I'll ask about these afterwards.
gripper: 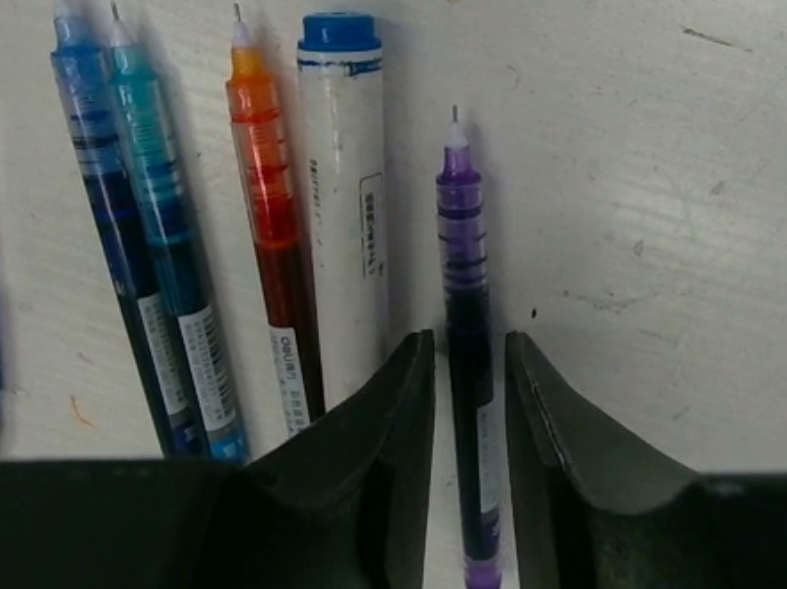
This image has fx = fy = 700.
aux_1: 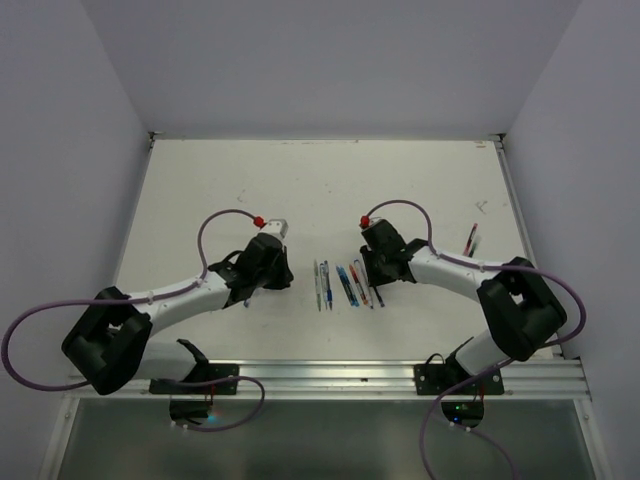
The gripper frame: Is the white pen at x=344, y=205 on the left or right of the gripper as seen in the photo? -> Left
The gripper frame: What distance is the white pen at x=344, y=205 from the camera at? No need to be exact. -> About 13cm
